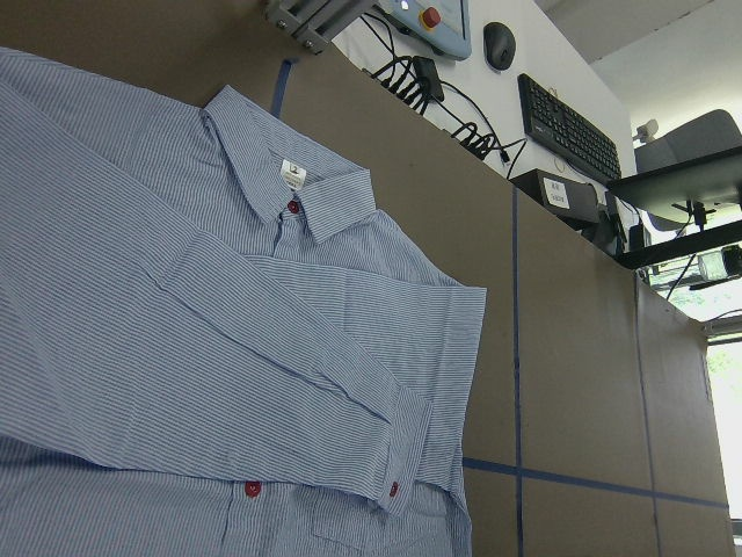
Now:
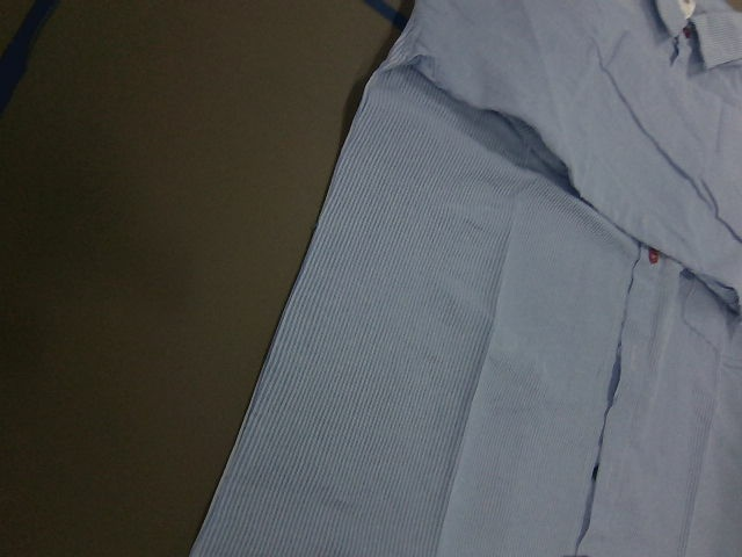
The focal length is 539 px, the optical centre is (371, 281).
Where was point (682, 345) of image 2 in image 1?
out of view
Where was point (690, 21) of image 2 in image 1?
[296, 195]
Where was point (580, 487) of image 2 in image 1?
out of view
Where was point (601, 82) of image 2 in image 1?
[156, 308]
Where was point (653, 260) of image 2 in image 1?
[253, 493]
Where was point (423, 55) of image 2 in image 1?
out of view
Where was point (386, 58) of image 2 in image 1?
out of view
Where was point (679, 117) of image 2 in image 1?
[286, 307]
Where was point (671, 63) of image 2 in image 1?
[274, 247]
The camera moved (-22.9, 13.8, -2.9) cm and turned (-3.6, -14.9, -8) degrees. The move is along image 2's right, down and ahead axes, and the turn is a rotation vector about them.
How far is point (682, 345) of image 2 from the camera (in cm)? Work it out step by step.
Same point in image 1: out of view, so can't triangulate
Depth by eye ≈ 44.9 cm
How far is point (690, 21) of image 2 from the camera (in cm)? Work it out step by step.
Same point in image 1: (296, 195)
Lens distortion: small
Corrected for the turn = (296, 195) rotated by (3.6, 14.9, 8) degrees = (452, 160)
Shift in x = 452 − 690 = -238 px
Pixels from centre = 452 − 371 = 81 px
Depth = (focal length × move right − pixels from centre × move ahead) ÷ shift = (539 × (-22.9) − 81 × (-2.9)) ÷ (-238) = (-12343.1 − (-234.9)) ÷ (-238) = -12108.2 ÷ (-238) = 50.9 cm
